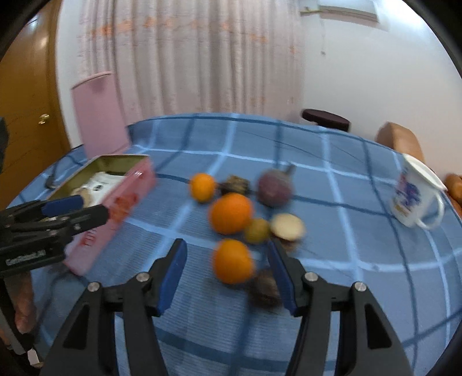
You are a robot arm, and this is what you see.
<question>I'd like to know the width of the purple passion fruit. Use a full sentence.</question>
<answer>The width of the purple passion fruit is 4.4 centimeters.</answer>
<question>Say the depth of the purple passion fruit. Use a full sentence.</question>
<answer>The camera depth at the purple passion fruit is 20.3 centimeters.</answer>
